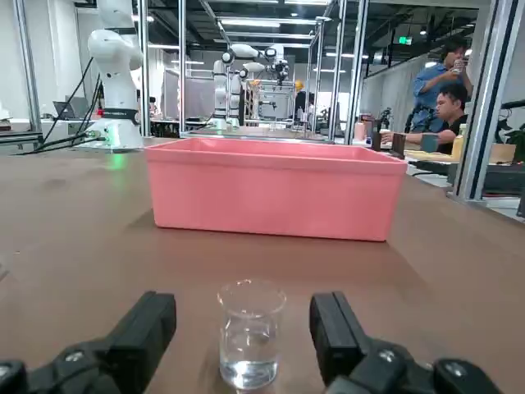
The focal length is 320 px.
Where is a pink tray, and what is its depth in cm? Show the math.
Pixel: (212, 184)
Edge pixels: (149, 179), (397, 195)
Size in the image = √((397 − 149)² + (195 − 179)²) = 249 px
Actual size ≈ 30.0 cm
Distance from the camera = focal length × actual size ÷ size in the image = 320 × 30.0 ÷ 249 = 38.6 cm
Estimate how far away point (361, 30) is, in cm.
167.8
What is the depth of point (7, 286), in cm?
25.8
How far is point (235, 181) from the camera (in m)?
0.38
